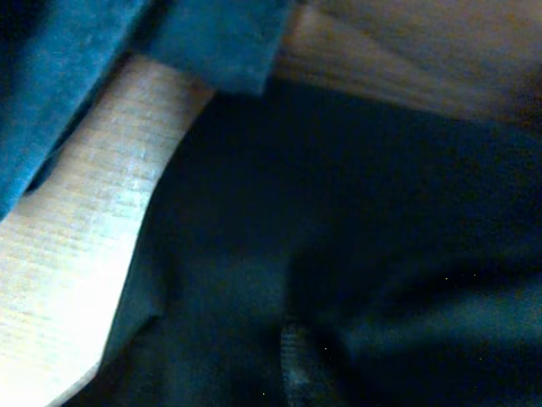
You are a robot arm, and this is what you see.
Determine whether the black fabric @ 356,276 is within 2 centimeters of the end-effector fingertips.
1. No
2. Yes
1
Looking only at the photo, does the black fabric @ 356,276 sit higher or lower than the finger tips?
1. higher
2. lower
1
